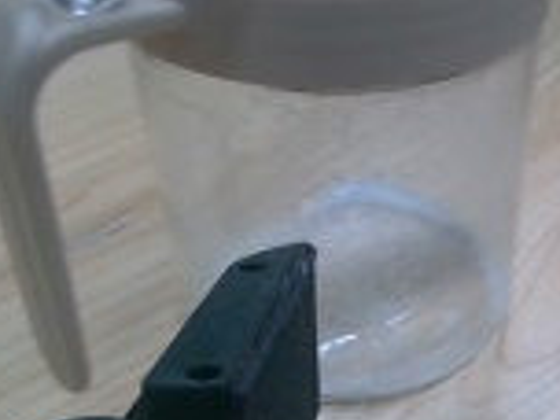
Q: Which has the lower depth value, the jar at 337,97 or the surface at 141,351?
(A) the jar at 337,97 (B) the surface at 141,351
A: A
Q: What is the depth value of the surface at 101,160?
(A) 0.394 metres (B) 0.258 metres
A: B
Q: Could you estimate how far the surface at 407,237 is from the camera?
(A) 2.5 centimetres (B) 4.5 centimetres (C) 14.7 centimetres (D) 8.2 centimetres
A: C
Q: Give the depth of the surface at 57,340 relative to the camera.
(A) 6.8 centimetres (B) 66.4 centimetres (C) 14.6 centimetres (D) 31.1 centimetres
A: C
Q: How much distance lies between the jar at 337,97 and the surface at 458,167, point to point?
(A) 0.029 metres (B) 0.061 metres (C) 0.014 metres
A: A
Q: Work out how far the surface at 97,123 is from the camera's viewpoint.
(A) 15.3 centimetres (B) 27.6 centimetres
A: B
